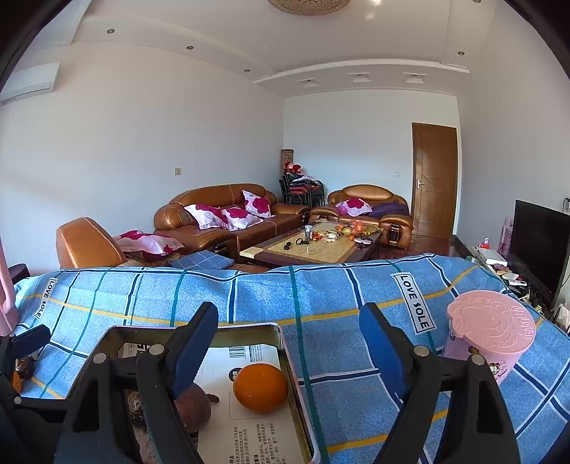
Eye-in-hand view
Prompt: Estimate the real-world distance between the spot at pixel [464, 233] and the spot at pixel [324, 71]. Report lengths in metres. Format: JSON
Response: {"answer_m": 3.65}

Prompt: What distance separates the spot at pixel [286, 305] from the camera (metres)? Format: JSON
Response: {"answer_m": 0.26}

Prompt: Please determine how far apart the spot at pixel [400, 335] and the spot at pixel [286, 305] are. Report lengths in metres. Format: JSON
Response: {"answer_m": 0.19}

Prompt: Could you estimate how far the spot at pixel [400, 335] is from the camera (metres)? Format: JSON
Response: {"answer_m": 0.08}

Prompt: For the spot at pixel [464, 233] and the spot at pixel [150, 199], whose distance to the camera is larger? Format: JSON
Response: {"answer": "spot at pixel [464, 233]"}

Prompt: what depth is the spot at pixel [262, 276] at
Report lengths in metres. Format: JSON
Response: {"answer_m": 0.29}

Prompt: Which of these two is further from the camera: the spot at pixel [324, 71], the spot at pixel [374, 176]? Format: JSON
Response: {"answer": "spot at pixel [374, 176]"}

